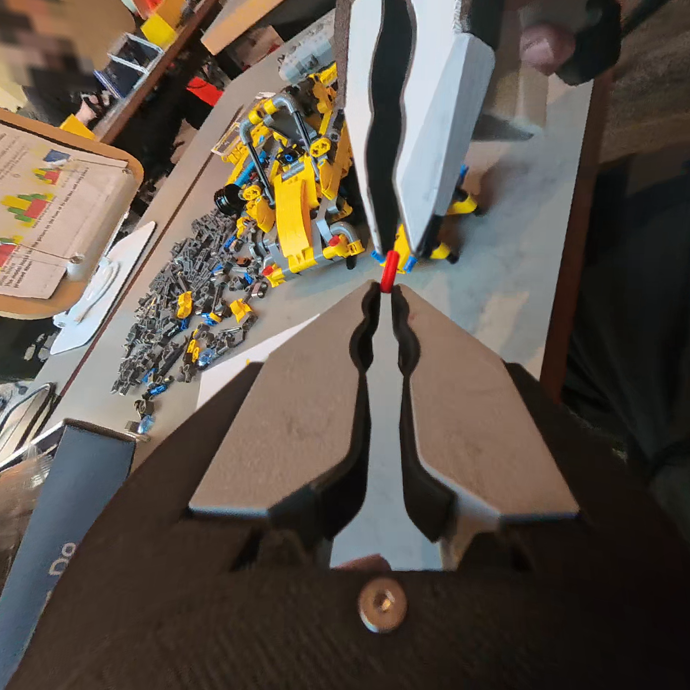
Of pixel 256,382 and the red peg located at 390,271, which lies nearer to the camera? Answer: pixel 256,382
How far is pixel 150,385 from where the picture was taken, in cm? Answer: 39.3 centimeters
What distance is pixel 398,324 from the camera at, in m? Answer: 0.121 meters
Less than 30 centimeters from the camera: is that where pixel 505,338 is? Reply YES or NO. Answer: YES
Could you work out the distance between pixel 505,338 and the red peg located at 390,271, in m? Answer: 0.079 meters
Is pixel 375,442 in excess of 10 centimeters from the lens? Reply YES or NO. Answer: YES
